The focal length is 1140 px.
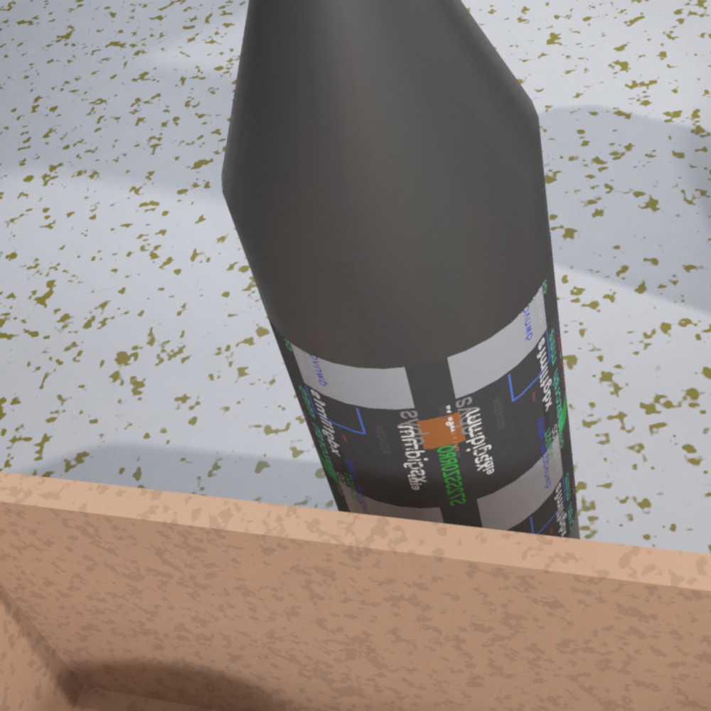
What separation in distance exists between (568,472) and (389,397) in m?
0.088

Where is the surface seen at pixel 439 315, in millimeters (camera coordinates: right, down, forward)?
(19, -9, 257)

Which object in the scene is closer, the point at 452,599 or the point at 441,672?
the point at 452,599

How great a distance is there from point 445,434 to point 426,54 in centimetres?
10.0

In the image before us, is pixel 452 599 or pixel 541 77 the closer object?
pixel 452 599

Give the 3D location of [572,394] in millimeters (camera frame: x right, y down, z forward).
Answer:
(85, 15, 444)

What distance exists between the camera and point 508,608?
27.6 centimetres

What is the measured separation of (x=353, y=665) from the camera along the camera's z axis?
32.5 cm

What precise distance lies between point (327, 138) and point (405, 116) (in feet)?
0.054

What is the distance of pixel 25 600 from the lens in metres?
0.352

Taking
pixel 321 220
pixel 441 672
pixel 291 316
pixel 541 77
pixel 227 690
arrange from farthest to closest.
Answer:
pixel 541 77 > pixel 227 690 > pixel 441 672 > pixel 291 316 > pixel 321 220

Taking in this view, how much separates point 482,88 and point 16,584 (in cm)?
20.9

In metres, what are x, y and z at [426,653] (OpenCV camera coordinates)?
(0.019, 0.080, 0.306)

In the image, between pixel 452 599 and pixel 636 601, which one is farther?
pixel 452 599

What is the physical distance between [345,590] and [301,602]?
0.058 feet

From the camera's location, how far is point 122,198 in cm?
59.0

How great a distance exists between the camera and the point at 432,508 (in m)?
0.311

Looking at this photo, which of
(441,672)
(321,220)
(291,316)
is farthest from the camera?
(441,672)

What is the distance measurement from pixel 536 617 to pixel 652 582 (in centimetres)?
3.6

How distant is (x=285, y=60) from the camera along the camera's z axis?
230mm

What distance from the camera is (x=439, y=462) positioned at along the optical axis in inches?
11.62

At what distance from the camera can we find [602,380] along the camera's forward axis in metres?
0.446

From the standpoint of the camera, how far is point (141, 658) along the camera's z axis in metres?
0.363
